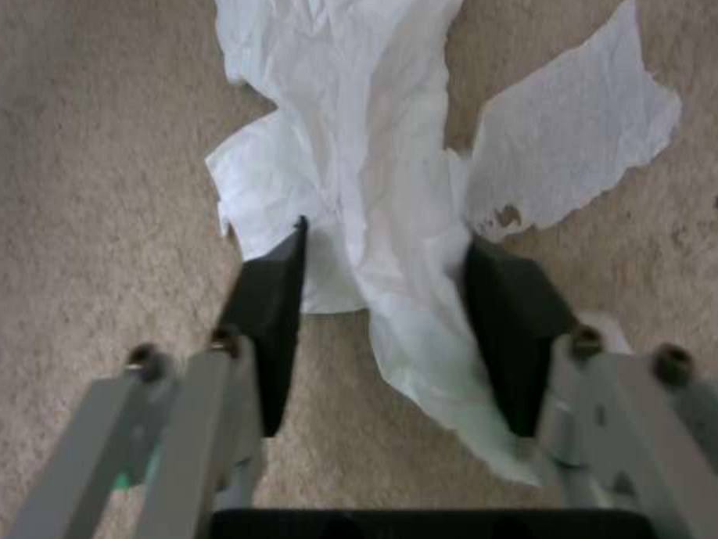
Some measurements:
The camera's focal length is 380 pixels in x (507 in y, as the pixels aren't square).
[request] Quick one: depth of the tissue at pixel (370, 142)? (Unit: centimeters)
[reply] 11.9 cm
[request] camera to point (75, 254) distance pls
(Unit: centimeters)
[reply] 16.9 cm
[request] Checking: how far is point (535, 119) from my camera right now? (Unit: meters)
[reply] 0.143 m
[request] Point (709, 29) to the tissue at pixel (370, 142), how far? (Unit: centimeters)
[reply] 12.9 cm
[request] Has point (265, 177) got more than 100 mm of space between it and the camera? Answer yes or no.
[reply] Yes
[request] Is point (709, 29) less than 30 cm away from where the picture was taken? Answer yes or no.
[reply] Yes
